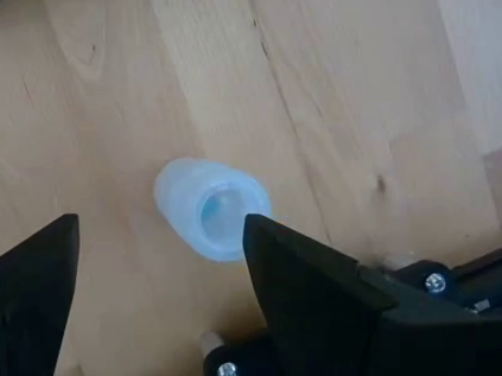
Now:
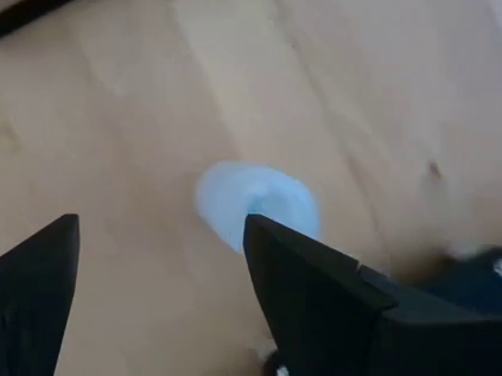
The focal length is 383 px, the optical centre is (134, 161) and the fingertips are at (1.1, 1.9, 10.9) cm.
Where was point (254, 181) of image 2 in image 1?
[215, 178]
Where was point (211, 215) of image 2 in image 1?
[171, 209]
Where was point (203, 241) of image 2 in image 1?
[160, 234]
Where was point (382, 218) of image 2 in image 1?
[331, 224]
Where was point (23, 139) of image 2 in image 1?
out of view
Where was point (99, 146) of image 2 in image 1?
[62, 130]
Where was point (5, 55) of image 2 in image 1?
out of view
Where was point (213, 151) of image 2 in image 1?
[175, 146]
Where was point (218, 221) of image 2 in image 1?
[178, 215]
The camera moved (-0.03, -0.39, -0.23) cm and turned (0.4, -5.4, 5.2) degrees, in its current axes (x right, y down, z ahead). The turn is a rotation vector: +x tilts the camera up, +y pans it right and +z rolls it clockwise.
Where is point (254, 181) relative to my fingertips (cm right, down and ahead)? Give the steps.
Match in image 1: (215, 178)
Lens distortion: small
With the camera's turn undone = (215, 178) rotated by (-0.4, 5.4, -5.2) degrees = (255, 172)
Disparity in y = 172 - 181 = -9 px, too small to triangulate
Estimated depth ≈ 15.6 cm
Right of the camera = (x - centre x) · depth / focal length = (254 - 134) · 15.6 / 383 = 4.9 cm
Down from the camera = (y - centre y) · depth / focal length = (181 - 161) · 15.6 / 383 = 0.8 cm
From the fingertips = (right, down, depth) - fingertips = (4.9, 0.8, 15.6) - (1.1, 1.9, 10.9) = (3.8, -1.1, 4.7) cm
Is that point where the fingertips would close? no
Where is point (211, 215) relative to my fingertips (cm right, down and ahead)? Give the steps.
Match in image 1: (171, 209)
Lens distortion: small
With the camera's turn undone = (171, 209) rotated by (-0.4, 5.4, -5.2) degrees = (212, 207)
Disparity in y = 207 - 215 = -8 px, too small to triangulate
Estimated depth ≈ 18.0 cm
Right of the camera = (x - centre x) · depth / focal length = (211 - 134) · 18.0 / 383 = 3.6 cm
Down from the camera = (y - centre y) · depth / focal length = (215 - 161) · 18.0 / 383 = 2.5 cm
From the fingertips = (right, down, depth) - fingertips = (3.6, 2.5, 18.0) - (1.1, 1.9, 10.9) = (2.5, 0.6, 7.1) cm
Is that point where the fingertips would close? no
